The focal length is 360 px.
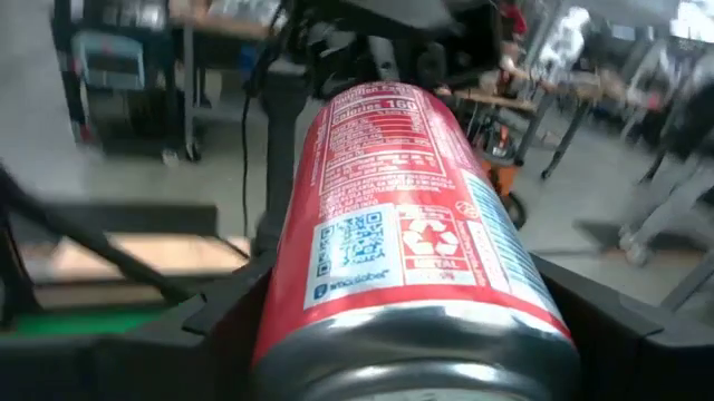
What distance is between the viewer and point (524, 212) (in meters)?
2.98

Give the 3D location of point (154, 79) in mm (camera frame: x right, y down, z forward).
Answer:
(-1293, -779, 2258)

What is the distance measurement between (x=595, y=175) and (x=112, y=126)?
4.86m

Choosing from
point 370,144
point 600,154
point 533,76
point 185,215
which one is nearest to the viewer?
point 370,144

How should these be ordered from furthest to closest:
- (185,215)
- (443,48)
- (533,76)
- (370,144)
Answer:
1. (533,76)
2. (185,215)
3. (443,48)
4. (370,144)

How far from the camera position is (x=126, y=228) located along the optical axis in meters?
1.89

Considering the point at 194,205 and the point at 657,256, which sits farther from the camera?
the point at 657,256

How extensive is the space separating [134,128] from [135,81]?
1.416 ft

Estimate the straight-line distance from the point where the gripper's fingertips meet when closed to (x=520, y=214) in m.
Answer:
3.12

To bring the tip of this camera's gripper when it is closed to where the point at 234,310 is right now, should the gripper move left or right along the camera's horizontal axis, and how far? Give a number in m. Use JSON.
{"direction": "left", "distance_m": 0.034}

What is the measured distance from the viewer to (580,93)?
131.58 inches

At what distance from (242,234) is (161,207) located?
20.43 inches

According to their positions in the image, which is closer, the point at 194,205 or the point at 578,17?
the point at 194,205

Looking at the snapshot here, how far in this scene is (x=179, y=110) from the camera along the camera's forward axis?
2459 mm

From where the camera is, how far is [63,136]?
8.213 feet

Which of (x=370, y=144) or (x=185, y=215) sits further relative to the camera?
(x=185, y=215)

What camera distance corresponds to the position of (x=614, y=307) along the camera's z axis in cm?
6.7

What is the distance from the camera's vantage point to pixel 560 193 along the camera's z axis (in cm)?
359.3

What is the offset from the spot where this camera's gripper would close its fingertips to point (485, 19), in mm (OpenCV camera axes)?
(67, -130, 108)

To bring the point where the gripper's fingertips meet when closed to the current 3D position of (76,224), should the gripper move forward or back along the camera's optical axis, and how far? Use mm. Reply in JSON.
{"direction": "forward", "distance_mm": 360}

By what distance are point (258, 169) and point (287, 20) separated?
2.48 metres

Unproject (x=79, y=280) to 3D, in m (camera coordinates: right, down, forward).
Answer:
(-0.453, 0.127, 0.577)

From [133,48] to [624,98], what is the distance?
15.823 ft

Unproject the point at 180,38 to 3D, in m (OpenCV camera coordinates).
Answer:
(-1.113, -1.025, 2.223)

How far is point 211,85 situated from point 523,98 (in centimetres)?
280.9

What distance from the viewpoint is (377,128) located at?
106mm

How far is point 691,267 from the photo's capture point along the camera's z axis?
9.505 feet
